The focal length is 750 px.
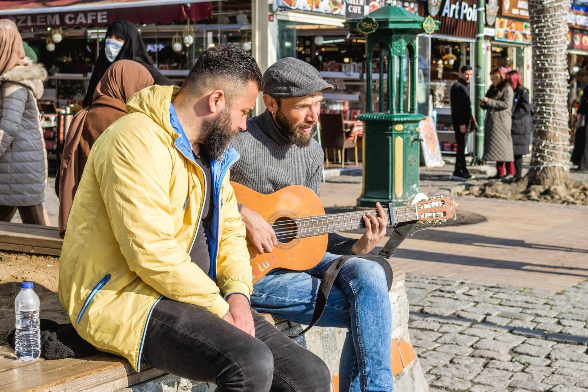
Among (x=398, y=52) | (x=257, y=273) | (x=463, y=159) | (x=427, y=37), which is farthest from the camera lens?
(x=427, y=37)

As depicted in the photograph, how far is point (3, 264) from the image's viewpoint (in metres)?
4.69

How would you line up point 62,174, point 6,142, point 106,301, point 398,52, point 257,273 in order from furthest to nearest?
point 398,52, point 6,142, point 62,174, point 257,273, point 106,301

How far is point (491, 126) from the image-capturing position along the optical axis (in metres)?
12.8

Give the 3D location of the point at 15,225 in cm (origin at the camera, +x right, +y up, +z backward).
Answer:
(-196, -21, -525)

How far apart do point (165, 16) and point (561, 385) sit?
9790 millimetres

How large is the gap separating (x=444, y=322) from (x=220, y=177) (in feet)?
9.37

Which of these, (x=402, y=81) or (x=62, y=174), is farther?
(x=402, y=81)

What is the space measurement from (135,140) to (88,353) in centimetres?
82

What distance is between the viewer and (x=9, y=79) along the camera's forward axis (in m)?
5.37

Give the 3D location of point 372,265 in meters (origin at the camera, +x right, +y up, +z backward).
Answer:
(0.36, -0.32, -3.42)

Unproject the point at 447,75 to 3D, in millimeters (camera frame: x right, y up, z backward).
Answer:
(3747, 2944, -18250)

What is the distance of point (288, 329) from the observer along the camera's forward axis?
3.55 metres

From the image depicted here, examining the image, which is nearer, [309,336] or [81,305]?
[81,305]

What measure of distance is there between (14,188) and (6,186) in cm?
6

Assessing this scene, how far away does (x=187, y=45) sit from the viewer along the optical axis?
46.4 ft

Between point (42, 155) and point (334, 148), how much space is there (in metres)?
9.42

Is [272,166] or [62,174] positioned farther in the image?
[62,174]

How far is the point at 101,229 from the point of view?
2.65m

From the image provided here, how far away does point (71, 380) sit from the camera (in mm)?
2512

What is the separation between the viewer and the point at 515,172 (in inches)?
516

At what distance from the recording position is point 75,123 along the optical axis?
14.7 feet

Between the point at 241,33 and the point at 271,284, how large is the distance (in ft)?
33.8
